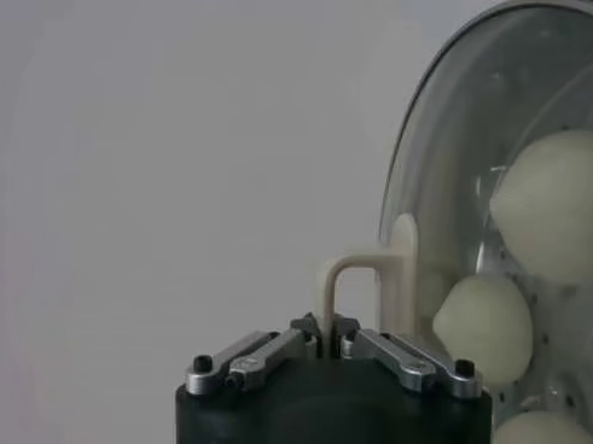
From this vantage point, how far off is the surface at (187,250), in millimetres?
475 millimetres
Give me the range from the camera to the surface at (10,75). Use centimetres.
43.4 centimetres
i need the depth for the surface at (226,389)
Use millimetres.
149 millimetres
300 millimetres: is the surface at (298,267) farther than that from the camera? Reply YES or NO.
YES
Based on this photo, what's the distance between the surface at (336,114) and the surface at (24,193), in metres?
0.367 metres
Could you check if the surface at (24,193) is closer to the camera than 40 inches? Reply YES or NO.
YES
